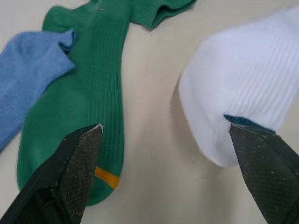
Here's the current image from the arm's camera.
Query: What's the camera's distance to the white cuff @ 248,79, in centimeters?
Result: Approximately 13.2 centimeters.
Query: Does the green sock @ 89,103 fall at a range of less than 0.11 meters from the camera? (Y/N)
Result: N.
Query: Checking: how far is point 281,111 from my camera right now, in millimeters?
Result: Approximately 124 millimeters.
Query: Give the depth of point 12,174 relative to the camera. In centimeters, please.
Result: Approximately 13.6 centimeters.
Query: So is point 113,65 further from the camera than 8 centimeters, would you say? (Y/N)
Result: Y.
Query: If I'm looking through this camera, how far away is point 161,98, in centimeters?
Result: Approximately 15.0 centimeters.
